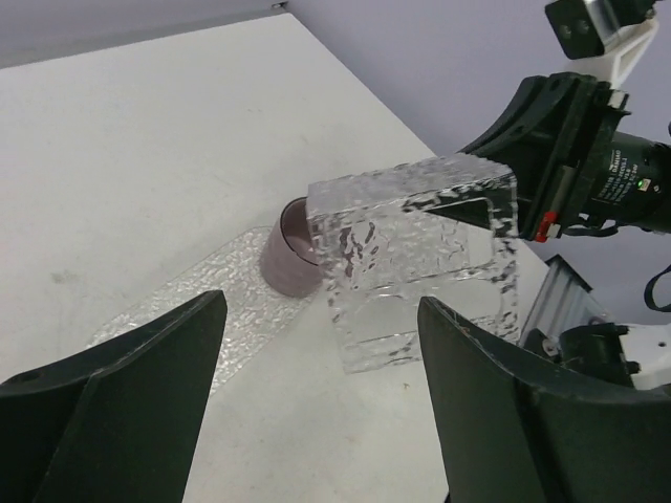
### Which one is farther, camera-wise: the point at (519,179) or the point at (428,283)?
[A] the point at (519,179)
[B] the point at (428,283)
A

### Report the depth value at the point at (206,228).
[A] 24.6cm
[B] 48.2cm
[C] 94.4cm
B

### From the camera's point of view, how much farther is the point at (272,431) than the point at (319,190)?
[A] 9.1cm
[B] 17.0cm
B

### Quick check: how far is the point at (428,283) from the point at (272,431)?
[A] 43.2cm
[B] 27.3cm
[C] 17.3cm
B

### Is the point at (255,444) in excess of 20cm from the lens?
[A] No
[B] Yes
B

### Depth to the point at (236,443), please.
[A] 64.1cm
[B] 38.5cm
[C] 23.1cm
B

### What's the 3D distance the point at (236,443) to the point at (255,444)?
1.8cm.

